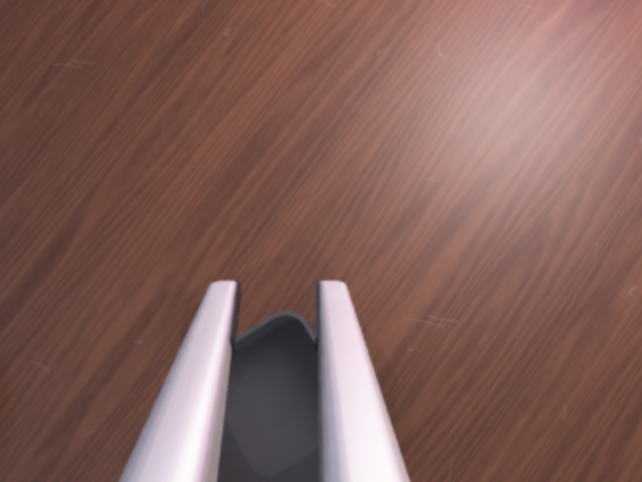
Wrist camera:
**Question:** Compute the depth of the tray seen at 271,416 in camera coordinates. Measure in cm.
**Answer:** about 44.4 centimeters

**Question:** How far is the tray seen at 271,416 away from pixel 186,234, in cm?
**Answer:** about 15.6 centimeters

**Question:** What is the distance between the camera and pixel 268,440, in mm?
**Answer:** about 440 millimeters

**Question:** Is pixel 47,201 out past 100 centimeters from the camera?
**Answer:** nope

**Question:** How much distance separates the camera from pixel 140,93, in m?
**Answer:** about 0.514 meters

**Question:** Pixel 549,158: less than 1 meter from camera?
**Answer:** yep

